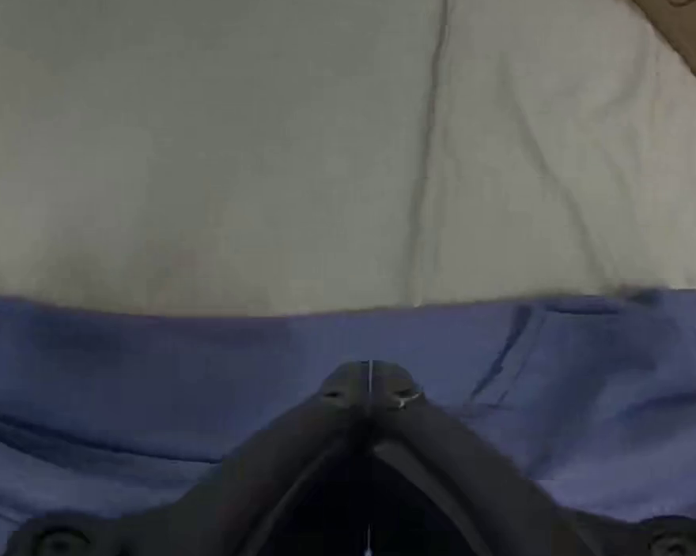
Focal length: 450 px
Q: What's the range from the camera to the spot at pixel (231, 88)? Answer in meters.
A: Around 0.347 m.
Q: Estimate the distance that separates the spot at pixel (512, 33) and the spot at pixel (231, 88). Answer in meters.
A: 0.318 m or so.
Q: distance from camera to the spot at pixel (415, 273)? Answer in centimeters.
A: Its depth is about 27.6 cm.
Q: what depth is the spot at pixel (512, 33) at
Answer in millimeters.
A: Estimated at 425 mm.
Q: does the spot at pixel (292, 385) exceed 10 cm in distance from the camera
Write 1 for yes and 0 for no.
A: 1
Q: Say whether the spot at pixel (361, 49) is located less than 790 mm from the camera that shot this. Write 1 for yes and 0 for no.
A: 1
